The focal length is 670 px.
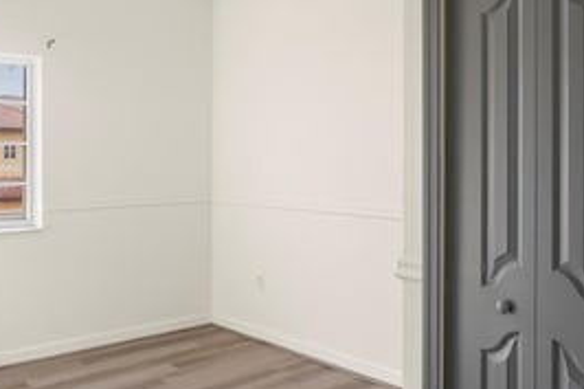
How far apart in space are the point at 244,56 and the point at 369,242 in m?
1.86

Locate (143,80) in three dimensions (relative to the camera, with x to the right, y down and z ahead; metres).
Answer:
(-1.11, -0.87, 5.08)

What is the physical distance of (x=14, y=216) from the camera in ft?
15.4

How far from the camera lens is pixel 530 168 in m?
1.81

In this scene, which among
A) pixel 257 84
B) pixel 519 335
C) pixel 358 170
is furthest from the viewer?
pixel 257 84

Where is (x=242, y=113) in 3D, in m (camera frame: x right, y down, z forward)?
(-0.38, -0.64, 5.19)

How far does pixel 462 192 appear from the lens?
2006 millimetres

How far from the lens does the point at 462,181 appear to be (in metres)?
2.00

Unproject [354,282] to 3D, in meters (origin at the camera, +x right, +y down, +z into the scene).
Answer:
(0.41, 0.55, 4.34)

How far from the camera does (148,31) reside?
5.06m

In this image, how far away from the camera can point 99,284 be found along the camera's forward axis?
4.94m

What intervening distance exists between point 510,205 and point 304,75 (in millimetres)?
2924

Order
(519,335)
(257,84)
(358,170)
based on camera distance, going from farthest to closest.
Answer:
(257,84) > (358,170) > (519,335)

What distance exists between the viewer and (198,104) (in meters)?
5.41

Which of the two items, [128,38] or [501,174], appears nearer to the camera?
[501,174]

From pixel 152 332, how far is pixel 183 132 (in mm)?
1546

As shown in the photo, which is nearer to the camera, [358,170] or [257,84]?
[358,170]

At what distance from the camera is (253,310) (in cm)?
516

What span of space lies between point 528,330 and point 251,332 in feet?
11.5

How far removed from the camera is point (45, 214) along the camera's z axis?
4661 millimetres

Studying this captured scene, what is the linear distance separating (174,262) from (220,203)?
588 mm

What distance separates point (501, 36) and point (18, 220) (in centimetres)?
380

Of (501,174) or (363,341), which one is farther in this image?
(363,341)
